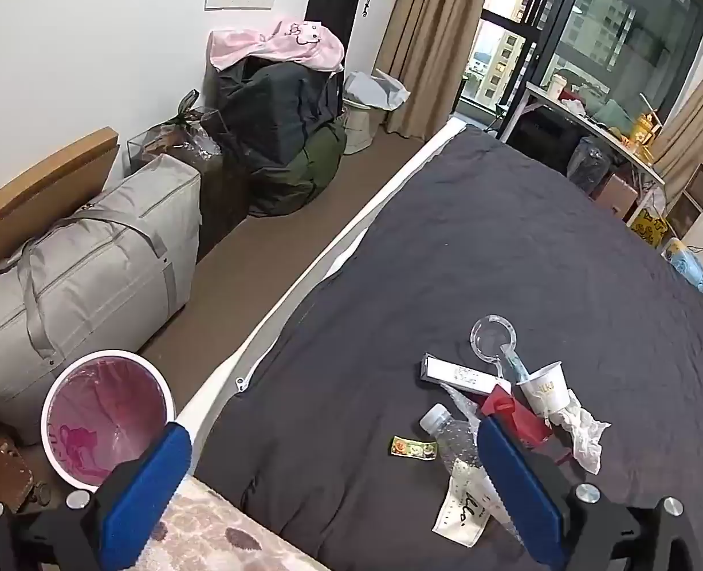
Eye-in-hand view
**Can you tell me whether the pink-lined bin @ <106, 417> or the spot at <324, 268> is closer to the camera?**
Looks like the spot at <324, 268>.

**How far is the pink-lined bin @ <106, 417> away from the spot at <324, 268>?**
Estimated: 58.9 cm.

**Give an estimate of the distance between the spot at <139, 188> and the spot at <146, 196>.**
Looks like 3.8 cm.

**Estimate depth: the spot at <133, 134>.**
It's 79.1 cm away.

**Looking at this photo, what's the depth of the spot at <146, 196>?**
Close to 64.9 cm.

